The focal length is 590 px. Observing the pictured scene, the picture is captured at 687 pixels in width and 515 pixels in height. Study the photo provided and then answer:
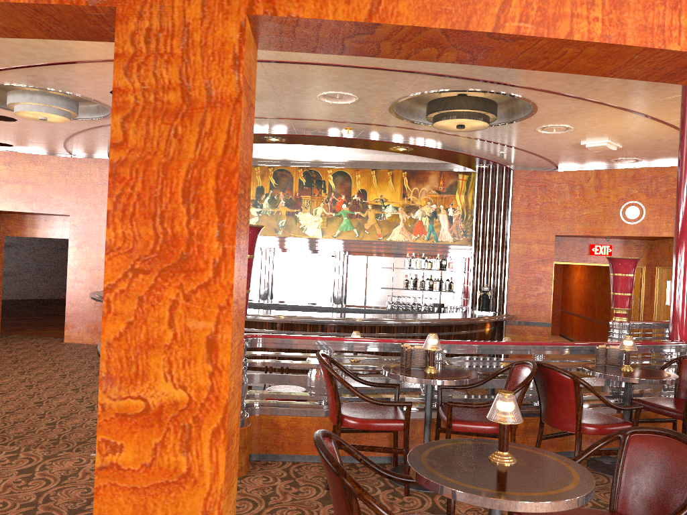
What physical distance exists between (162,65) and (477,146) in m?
7.72

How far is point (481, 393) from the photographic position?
8.64 meters

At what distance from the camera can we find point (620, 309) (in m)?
7.00

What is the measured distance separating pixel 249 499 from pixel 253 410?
77cm

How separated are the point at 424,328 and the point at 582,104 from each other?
150 inches

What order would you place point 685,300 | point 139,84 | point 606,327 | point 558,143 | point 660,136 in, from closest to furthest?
1. point 139,84
2. point 685,300
3. point 660,136
4. point 558,143
5. point 606,327

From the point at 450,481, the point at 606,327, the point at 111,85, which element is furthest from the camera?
the point at 606,327

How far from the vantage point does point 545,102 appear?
248 inches

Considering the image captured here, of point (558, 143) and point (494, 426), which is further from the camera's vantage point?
point (558, 143)

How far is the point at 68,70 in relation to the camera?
601 centimetres

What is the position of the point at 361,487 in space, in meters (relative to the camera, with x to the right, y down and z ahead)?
(0.05, 0.67, 1.79)

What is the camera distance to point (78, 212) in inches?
449

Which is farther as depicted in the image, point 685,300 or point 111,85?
point 111,85

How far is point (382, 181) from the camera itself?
10969mm

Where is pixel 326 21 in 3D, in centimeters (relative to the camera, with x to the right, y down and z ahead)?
(-5, -65, 158)

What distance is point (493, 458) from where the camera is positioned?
7.06 feet

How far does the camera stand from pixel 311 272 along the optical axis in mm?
11342

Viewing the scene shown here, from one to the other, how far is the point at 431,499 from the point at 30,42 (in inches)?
196

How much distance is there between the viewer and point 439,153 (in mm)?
9097

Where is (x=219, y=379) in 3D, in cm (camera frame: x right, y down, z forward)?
(-33, 30, 156)

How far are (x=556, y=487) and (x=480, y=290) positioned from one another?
885 centimetres

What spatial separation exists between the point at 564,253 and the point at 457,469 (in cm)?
944

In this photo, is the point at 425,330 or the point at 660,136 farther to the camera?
the point at 425,330
